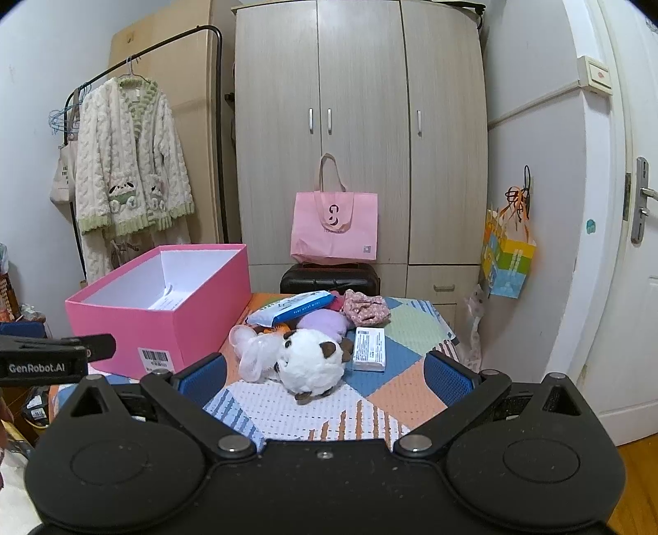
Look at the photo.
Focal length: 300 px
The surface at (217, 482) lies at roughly 5cm from the camera.
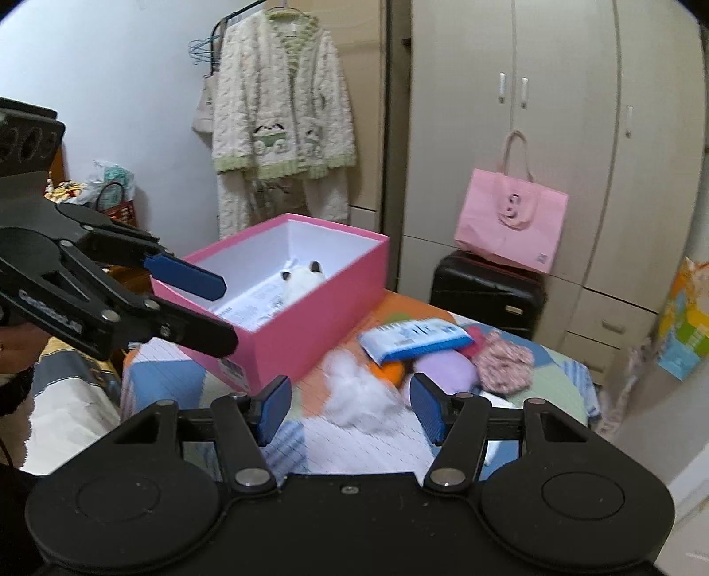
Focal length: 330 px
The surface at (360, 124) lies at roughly 122cm from the camera.
